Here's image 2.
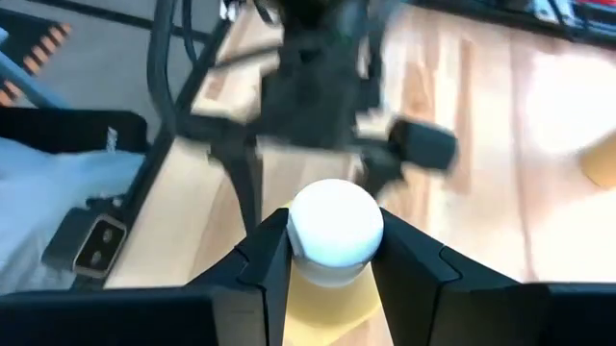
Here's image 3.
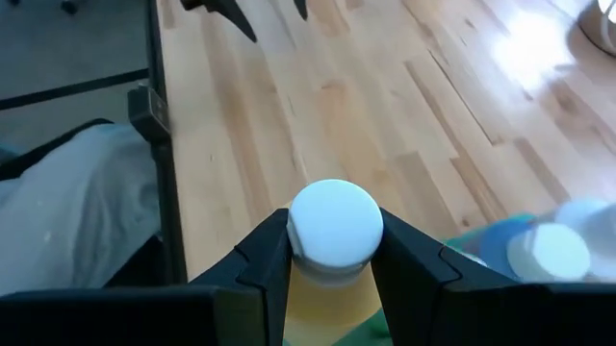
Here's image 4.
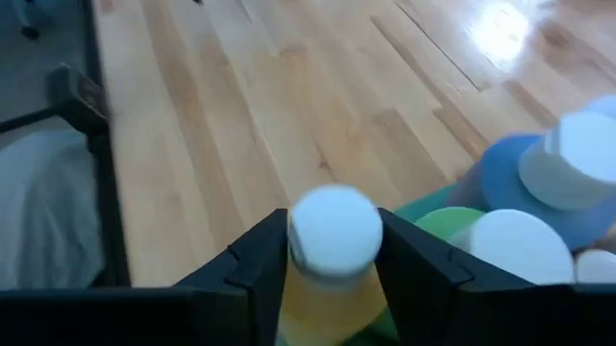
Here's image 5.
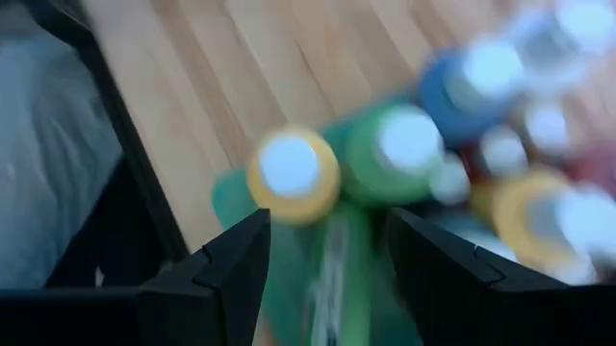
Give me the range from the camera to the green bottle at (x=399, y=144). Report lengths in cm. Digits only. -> 14.2
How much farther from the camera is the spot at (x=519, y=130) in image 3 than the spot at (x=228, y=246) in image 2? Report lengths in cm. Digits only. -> 8.4
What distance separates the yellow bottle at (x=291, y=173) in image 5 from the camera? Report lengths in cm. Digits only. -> 15.8
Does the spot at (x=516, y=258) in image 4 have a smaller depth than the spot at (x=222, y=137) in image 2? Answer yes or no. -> Yes
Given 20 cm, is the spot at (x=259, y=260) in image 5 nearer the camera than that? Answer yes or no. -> Yes
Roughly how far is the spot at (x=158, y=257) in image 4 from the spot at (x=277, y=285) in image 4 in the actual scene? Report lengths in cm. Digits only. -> 20.6
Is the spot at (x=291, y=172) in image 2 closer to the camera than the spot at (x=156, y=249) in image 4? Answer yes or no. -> No
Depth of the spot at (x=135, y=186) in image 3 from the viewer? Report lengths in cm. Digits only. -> 51.1
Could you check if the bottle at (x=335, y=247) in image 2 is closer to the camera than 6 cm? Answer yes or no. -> No
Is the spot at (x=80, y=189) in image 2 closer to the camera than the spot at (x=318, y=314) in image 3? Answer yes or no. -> No
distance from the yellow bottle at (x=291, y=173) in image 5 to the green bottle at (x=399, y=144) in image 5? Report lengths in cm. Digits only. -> 5.4
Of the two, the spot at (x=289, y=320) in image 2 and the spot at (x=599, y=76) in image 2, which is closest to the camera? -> spot at (x=289, y=320) in image 2
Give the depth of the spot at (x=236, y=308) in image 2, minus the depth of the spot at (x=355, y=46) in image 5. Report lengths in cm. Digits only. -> -27.4
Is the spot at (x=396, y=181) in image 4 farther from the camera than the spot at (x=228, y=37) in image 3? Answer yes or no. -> No
